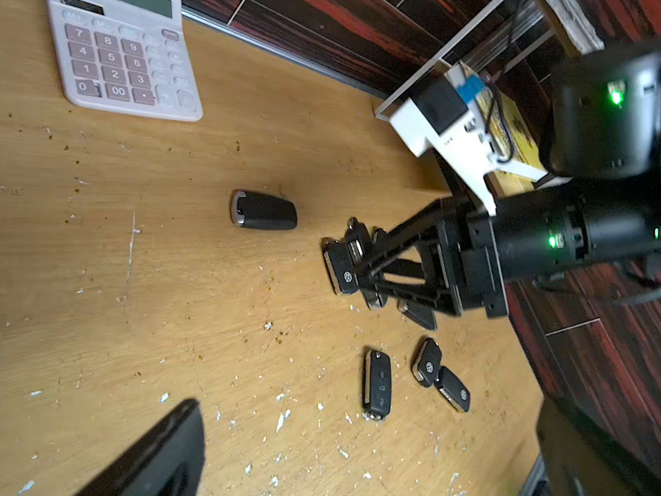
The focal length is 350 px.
How much should the end effector move right or left, up or down, and forward or back to get to the calculator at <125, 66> (millimetres)?
You'd move 238 millimeters to the left, 57 millimeters up and 305 millimeters forward.
Where is the black flip car key at <377, 399> left-right relative to the gripper fingers, and how far (millimetres)?
Approximately 11 millimeters to the right.
Looking down the gripper's axis, how far ahead of the tips is the black flip car key at <377, 399> (millimetres)?
Around 194 millimeters to go.
